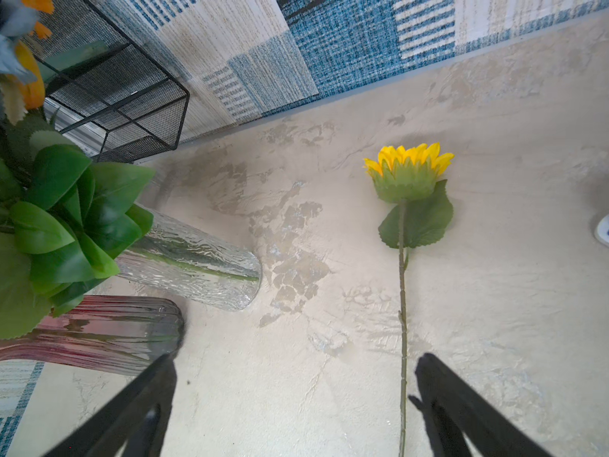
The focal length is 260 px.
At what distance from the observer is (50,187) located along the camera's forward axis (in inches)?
6.37

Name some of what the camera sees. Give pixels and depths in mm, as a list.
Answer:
- dark ribbed vase (94, 335): 299 mm

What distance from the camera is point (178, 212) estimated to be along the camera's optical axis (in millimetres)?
520

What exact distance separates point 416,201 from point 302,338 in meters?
0.198

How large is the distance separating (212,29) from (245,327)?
0.423 metres

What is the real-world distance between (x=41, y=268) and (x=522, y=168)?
16.39 inches

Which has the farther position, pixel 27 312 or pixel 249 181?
pixel 249 181

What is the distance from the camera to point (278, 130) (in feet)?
1.534

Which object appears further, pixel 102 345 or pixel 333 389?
pixel 102 345

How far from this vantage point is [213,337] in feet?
1.199

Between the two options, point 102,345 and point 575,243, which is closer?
point 575,243

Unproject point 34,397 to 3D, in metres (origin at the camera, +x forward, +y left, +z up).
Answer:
(0.525, 0.572, -0.334)

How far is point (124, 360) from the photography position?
1.087 ft

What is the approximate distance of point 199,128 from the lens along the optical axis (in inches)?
23.24

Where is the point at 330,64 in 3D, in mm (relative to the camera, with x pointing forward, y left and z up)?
(414, -41, 248)

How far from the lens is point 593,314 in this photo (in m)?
0.208

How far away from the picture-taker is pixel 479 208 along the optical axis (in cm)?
27.1

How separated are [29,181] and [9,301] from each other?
7.4cm
